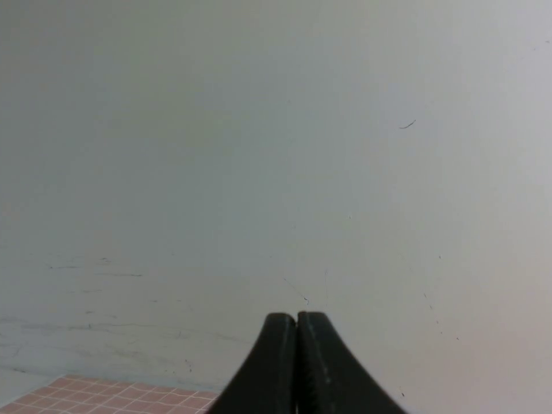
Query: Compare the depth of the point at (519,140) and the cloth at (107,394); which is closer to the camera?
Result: the point at (519,140)
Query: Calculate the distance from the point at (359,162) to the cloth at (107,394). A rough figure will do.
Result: 48 cm
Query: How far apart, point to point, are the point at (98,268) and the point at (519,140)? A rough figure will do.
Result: 60 cm
